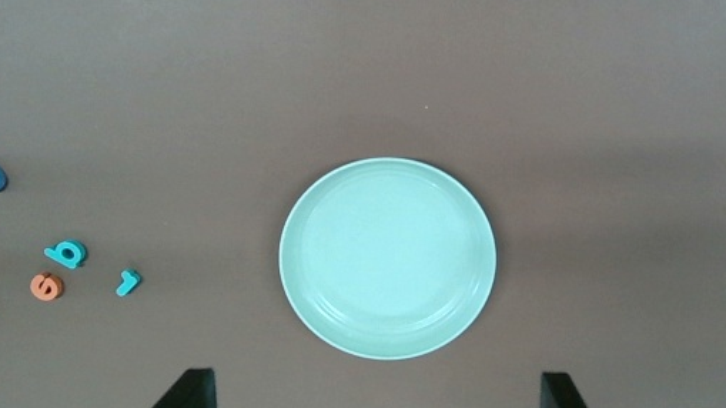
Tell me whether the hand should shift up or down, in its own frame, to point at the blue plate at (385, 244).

Down.

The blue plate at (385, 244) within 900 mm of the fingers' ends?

Yes.

